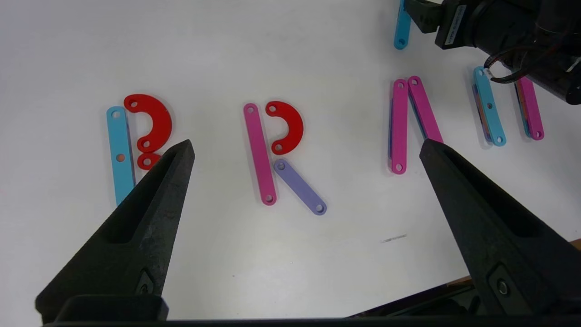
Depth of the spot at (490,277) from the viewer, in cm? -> approximately 8.3 cm
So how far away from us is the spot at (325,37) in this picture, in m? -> approximately 0.404 m
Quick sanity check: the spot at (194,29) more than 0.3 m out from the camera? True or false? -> true
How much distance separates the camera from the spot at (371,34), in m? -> approximately 0.415 m
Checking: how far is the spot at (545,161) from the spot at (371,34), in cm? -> approximately 32.0 cm
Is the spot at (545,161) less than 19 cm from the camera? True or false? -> false
